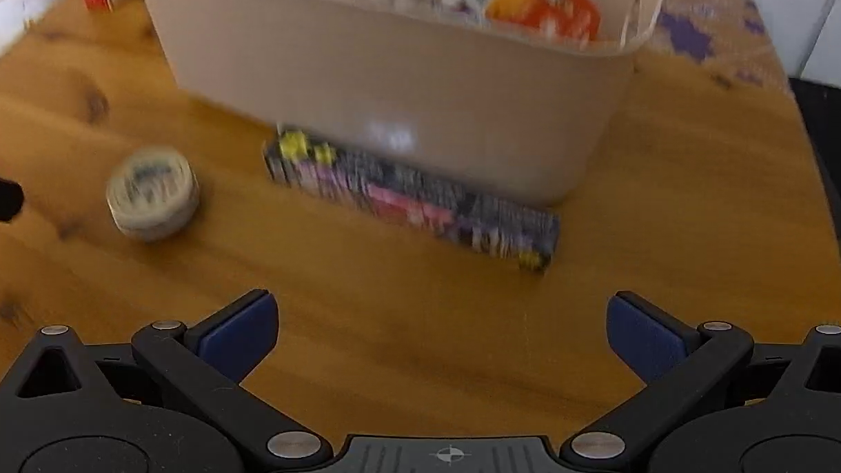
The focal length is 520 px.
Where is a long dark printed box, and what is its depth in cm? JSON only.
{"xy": [401, 194], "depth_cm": 24.7}
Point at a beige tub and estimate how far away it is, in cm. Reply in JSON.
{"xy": [504, 110], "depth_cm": 22.4}
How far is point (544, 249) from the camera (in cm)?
23.8
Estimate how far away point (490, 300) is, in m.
0.23
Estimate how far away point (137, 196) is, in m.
0.24
